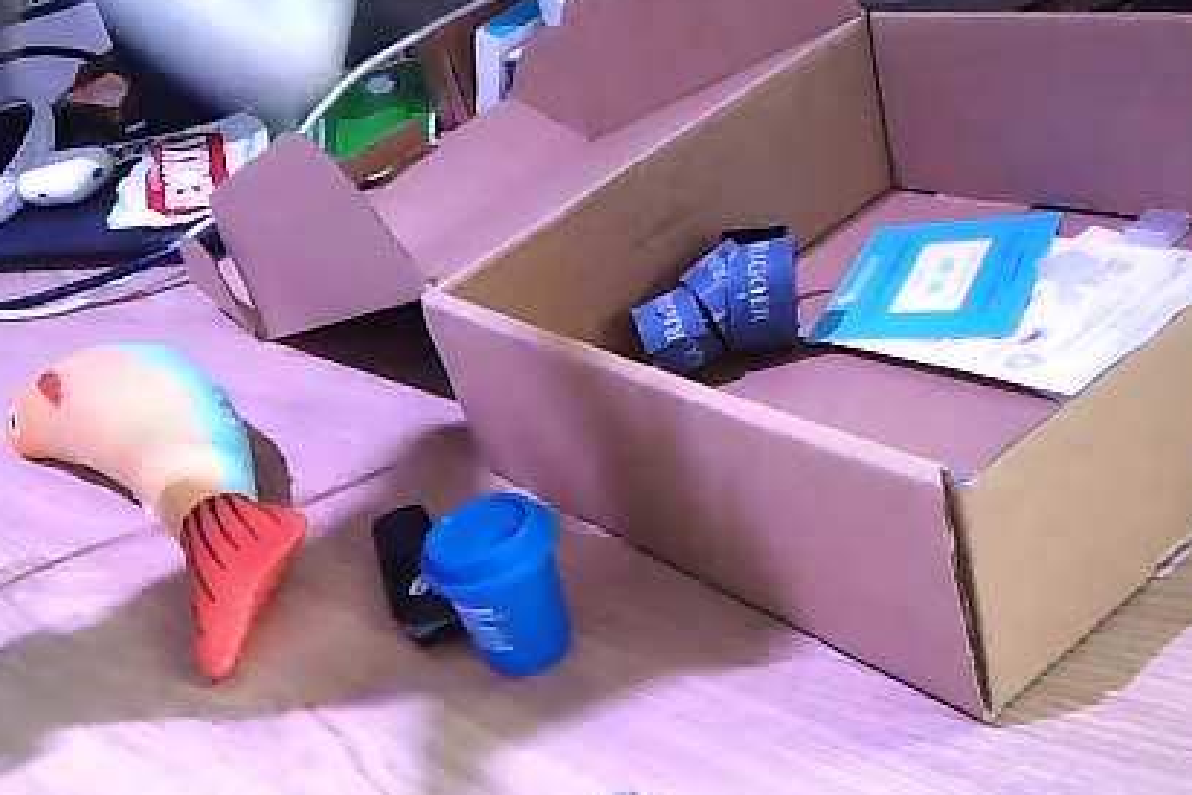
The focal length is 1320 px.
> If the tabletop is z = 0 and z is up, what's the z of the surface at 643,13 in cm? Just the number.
6.4
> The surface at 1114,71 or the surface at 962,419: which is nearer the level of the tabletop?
surface at 962,419
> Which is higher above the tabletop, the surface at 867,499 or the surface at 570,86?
surface at 867,499
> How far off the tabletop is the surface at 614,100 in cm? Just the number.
2.3
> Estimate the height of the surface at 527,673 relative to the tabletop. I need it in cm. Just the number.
0.0
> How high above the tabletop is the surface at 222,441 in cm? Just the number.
3.3
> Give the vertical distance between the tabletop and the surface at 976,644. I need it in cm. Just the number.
2.4
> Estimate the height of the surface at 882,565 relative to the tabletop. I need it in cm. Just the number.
4.0
